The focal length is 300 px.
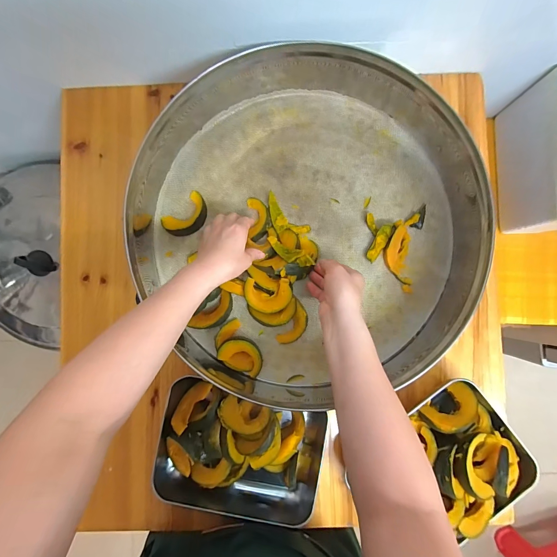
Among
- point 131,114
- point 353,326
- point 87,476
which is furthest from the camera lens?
point 131,114

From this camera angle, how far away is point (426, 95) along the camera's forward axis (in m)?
0.410

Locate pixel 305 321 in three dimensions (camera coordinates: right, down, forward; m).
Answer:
(0.044, 0.072, 0.500)

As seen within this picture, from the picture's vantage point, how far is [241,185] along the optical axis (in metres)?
0.520

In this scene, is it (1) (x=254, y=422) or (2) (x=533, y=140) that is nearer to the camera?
(1) (x=254, y=422)

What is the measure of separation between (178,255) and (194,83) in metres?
0.257

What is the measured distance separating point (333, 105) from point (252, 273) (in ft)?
1.054

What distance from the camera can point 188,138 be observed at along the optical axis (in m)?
0.518

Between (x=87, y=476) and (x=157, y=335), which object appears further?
(x=157, y=335)

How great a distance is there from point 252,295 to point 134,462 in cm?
35.6

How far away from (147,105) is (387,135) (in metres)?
0.430

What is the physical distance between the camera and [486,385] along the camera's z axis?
50.6 centimetres

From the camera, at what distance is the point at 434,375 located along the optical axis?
51.3 centimetres

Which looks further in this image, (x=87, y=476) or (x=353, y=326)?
(x=353, y=326)

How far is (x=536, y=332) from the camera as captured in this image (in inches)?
36.39

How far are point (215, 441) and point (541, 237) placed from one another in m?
0.806

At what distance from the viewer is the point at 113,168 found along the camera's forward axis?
1.758 ft

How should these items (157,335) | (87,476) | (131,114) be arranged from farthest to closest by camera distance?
(131,114)
(157,335)
(87,476)

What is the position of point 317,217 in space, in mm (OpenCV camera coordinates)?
(67, -105, 519)

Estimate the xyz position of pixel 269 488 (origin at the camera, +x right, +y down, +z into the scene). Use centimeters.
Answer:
(-1.6, 35.6, 51.1)

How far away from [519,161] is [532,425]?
4.371 feet

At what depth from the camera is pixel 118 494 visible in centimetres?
51.2

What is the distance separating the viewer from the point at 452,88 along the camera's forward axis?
1.761 feet
